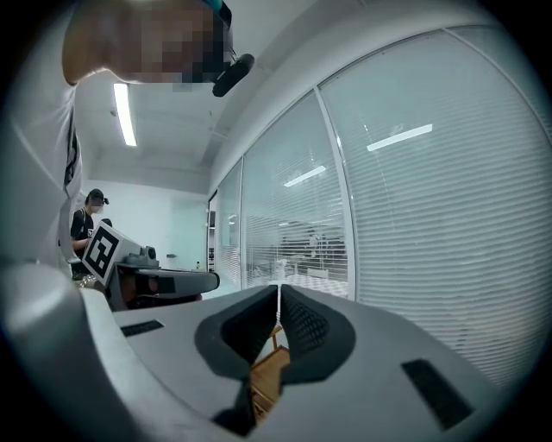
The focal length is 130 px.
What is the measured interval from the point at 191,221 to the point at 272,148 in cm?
249.1

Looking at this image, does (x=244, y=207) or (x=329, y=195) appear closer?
(x=329, y=195)

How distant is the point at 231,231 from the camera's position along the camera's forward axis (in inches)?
58.34

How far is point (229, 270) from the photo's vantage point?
143.3 cm

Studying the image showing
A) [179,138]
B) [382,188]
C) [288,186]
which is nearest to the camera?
[382,188]

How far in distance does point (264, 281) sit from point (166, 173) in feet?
10.395

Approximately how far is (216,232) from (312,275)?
1.779 metres

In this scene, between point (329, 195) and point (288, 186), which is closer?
point (329, 195)

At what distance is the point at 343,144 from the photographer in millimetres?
558

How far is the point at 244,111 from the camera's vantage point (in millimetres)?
1673

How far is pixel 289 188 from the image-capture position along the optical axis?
83.2 cm

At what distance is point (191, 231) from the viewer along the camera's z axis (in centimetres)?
252.1

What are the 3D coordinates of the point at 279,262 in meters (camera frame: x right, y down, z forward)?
(0.002, 0.271, 0.845)

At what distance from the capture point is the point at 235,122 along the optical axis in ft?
6.292

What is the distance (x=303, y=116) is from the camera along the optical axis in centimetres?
77.6

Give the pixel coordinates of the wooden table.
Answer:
[268,370]

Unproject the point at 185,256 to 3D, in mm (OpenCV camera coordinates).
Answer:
(-1985, 754, 2368)

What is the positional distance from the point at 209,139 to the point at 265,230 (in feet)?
8.055
